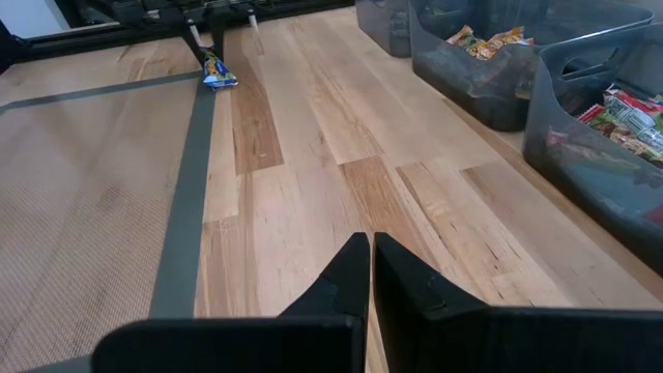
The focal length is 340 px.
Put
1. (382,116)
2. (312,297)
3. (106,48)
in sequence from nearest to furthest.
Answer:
(312,297) → (382,116) → (106,48)

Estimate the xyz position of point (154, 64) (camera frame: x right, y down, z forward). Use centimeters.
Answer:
(-28.3, -19.0, 51.6)

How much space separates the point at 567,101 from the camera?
27.9 cm

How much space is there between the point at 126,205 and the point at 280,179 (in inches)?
5.10

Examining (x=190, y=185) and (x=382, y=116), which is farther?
(x=382, y=116)

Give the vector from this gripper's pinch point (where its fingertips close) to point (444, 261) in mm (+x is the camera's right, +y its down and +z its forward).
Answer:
(58, 29, 104)

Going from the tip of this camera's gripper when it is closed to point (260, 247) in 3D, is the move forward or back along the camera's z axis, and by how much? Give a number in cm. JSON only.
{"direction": "forward", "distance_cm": 12.6}

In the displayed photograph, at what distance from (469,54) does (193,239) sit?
291 millimetres

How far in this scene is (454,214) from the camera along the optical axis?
0.793 ft

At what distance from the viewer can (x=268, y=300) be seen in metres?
0.20

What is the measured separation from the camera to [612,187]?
21.3 cm

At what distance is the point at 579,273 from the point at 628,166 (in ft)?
0.24

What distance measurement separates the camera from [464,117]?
0.34 metres

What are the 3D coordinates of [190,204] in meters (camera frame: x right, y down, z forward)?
(-0.120, 0.014, 0.273)

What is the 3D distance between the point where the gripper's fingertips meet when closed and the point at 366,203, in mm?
149

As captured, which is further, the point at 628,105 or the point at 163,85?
the point at 163,85

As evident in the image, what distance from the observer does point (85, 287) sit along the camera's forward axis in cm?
22.1

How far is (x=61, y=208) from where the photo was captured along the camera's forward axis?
282 millimetres

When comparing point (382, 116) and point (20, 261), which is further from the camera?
point (382, 116)

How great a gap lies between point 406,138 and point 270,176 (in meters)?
0.13

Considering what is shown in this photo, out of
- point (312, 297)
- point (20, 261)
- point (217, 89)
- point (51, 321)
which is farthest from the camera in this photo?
point (217, 89)

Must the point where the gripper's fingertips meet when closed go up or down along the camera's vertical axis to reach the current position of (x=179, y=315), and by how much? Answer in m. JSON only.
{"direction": "down", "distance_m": 0.059}

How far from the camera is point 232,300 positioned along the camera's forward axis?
205 mm

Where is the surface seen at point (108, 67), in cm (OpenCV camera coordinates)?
(-36.2, -18.9, 52.5)

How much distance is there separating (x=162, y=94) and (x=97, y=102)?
0.09 m

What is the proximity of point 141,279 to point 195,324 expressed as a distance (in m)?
0.23

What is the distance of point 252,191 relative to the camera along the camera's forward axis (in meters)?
0.28
